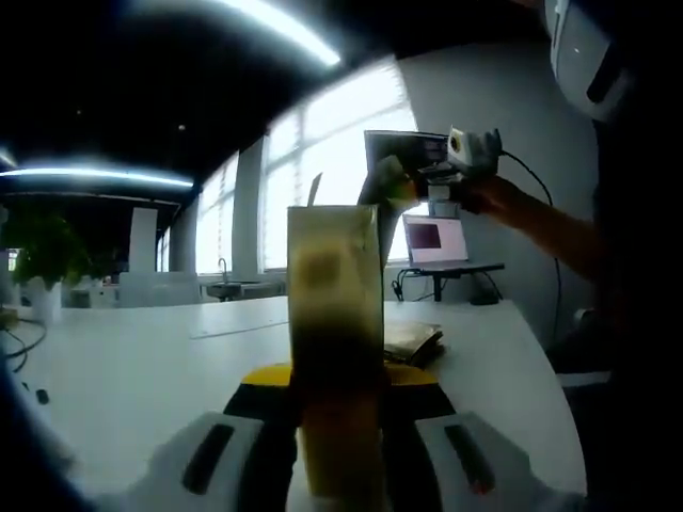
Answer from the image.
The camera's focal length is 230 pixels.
Along the camera's viewing axis, the point at <505, 201> is 26 centimeters out.
The range from the camera to the point at <406, 91> is 131 centimeters.
The 3D distance between the point at <433, 261> and the point at <505, 201> comes to 70 centimeters.
The estimated depth of the point at <433, 261> from the camera is 94 centimeters.
